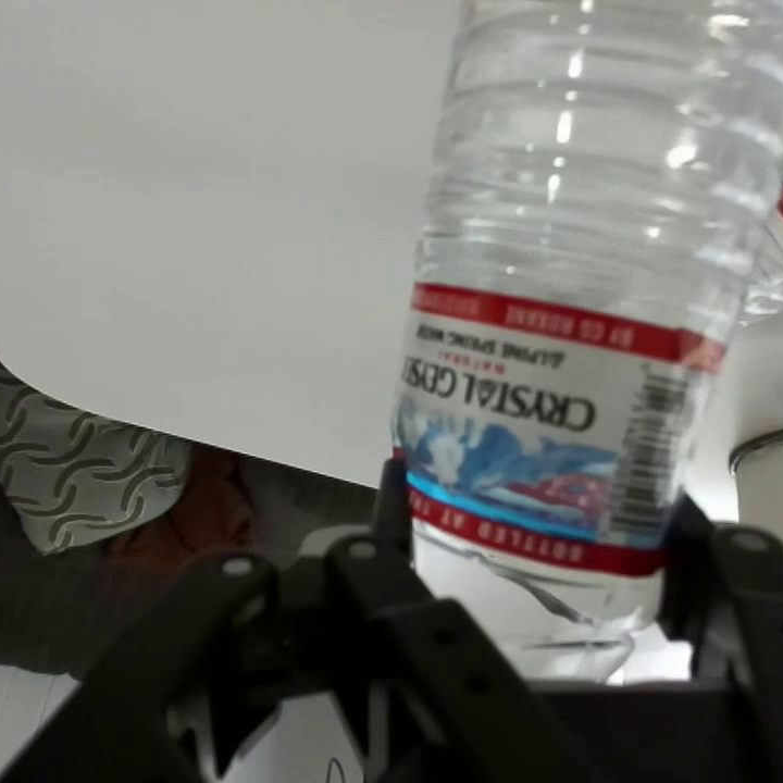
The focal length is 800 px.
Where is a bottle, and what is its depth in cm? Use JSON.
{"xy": [625, 99], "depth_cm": 12.6}
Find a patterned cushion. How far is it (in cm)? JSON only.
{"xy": [89, 471], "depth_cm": 136.6}
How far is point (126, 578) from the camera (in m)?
1.506
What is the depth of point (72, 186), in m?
0.355
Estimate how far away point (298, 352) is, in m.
0.481
